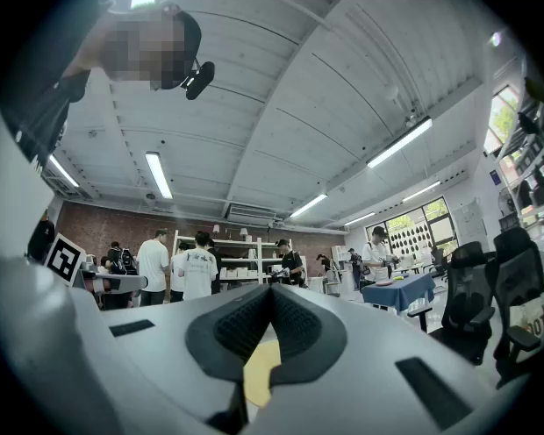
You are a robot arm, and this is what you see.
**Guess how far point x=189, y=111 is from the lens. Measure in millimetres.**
1269 millimetres

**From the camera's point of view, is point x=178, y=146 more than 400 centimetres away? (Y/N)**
N

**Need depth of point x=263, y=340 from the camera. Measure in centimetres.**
178.0 centimetres

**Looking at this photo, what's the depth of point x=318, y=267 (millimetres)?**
5058 millimetres

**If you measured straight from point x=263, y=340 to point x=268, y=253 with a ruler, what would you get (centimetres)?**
266.3 centimetres

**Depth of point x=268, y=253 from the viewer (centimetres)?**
428.4 centimetres

